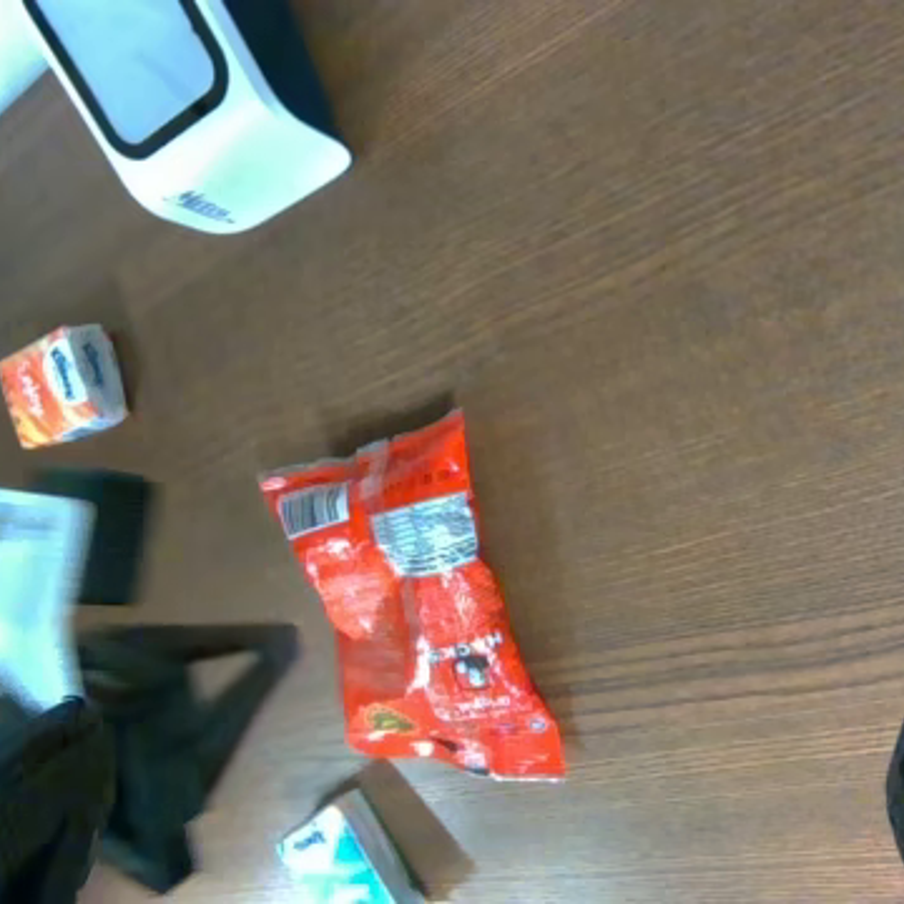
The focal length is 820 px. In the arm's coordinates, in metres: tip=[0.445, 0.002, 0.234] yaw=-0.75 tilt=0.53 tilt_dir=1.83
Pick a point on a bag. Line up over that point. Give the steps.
Bag: at (372, 511)
Going straight down, the gripper lands at: (783, 458)
Gap right in the image ≈ -0.162 m
Gap up in the image ≈ -0.031 m
Image right, in the arm's axes = (cos(yaw), sin(yaw)) = (cos(-0.75), sin(-0.75)) = (0.732, -0.682)
Image up, in the arm's axes = (-sin(yaw), cos(yaw)) = (0.682, 0.732)
Move = gap right × image right + gap up × image up = -0.162 × (0.732, -0.682) + (-0.031) × (0.682, 0.732) = (-0.140, 0.088) m
Target = tip + move = (0.445, 0.002) + (-0.140, 0.088) = (0.305, 0.090) m
Length of the move = √((-0.140)² + 0.088²) = 0.165 m
Lined up before moving (within 0.02 m)? 0.165 ≥ 0.02, so no
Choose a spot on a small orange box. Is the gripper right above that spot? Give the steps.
Small orange box: at (61, 372)
Going straight down, the gripper lands at: (783, 458)
Gap right in the image ≈ -0.374 m
Gap up in the image ≈ 0.021 m
Image right, in the arm's axes = (cos(yaw), sin(yaw)) = (cos(-0.75), sin(-0.75)) = (0.732, -0.682)
Image up, in the arm's axes = (-sin(yaw), cos(yaw)) = (0.682, 0.732)
Move = gap right × image right + gap up × image up = -0.374 × (0.732, -0.682) + 0.021 × (0.682, 0.732) = (-0.259, 0.270) m
Target = tip + move = (0.445, 0.002) + (-0.259, 0.270) = (0.186, 0.272) m
Length of the move = √((-0.259)² + 0.270²) = 0.374 m
Lined up (within 0.02 m)? 0.374 ≥ 0.02, so no
